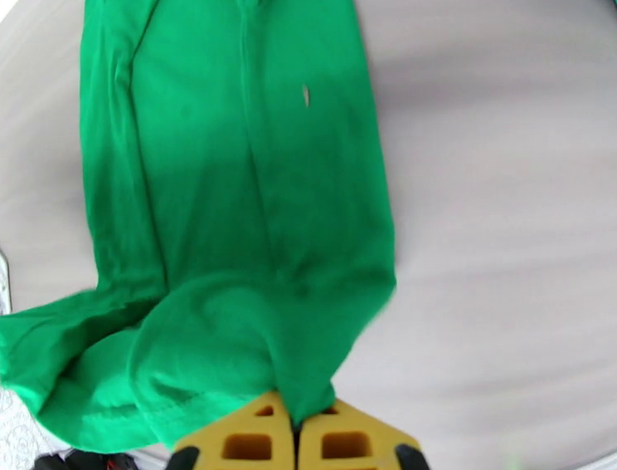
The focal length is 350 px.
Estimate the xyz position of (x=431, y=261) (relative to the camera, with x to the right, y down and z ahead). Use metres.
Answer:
(0.078, 0.017, 0.213)

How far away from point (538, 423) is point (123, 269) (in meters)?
0.390

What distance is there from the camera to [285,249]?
22.9 cm

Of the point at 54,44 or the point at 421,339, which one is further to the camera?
the point at 54,44

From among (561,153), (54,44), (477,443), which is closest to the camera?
(561,153)

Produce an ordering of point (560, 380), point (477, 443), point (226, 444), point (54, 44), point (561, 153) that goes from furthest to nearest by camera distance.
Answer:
point (54, 44) > point (477, 443) > point (560, 380) > point (561, 153) > point (226, 444)

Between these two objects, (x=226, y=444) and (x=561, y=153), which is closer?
(x=226, y=444)

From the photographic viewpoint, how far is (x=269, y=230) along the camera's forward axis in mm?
230

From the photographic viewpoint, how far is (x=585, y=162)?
0.553ft

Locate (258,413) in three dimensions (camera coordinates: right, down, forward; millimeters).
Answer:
(-12, 43, 76)

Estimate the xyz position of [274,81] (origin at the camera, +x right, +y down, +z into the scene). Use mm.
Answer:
(-22, -99, 210)

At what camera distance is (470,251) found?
205 mm

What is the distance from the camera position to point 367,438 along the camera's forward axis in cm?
6.5

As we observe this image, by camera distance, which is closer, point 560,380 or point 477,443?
point 560,380

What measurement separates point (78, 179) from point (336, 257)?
26.4 cm

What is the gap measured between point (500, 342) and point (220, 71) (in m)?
0.275

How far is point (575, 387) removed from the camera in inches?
7.70

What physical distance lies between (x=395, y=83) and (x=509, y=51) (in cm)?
8.3

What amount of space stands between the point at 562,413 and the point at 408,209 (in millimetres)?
233

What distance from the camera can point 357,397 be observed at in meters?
0.249

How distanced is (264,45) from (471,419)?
318mm

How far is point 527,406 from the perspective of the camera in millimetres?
211

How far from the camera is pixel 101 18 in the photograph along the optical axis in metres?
0.237
